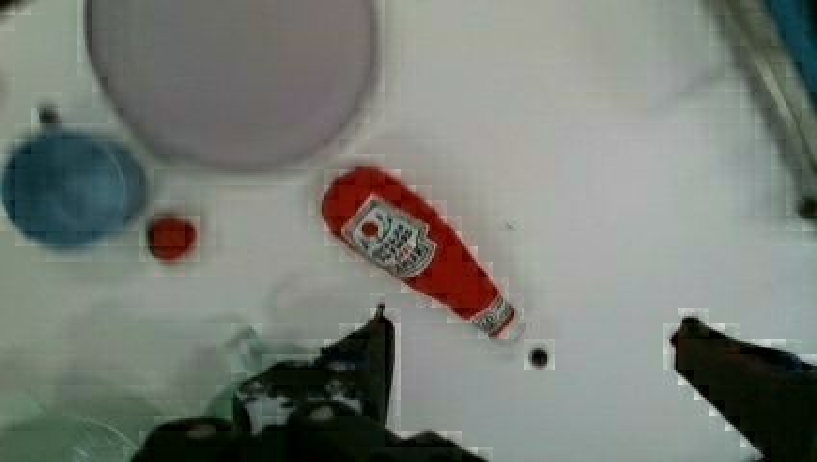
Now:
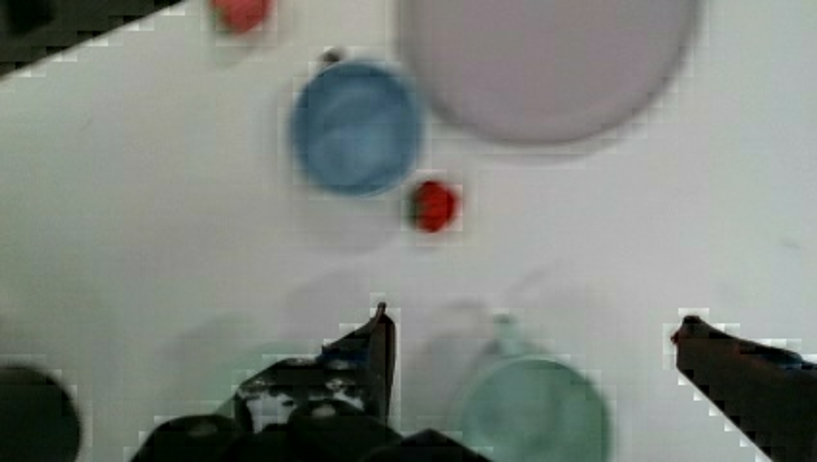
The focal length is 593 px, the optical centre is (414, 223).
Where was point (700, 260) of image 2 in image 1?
out of view
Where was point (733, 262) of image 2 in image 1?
out of view
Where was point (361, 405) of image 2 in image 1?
on the gripper
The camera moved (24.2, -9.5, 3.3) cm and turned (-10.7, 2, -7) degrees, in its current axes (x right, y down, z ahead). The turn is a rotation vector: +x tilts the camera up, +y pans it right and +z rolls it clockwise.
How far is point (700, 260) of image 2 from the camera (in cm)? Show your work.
Match in image 1: out of view, so can't triangulate
Estimated depth: about 50.0 cm
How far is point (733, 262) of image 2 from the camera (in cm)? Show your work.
Match in image 1: out of view, so can't triangulate
Estimated depth: about 50.0 cm
